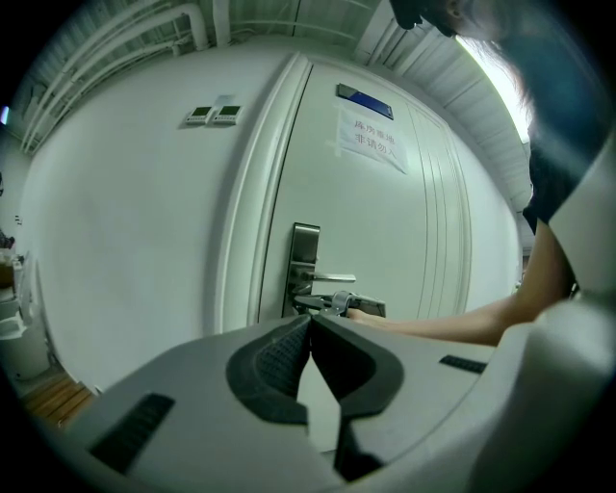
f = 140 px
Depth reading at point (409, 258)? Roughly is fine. 18 inches
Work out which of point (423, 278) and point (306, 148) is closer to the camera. point (306, 148)
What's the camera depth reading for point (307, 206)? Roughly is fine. 15 inches
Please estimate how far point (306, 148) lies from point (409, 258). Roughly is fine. 20 inches
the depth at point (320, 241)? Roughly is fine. 15 inches
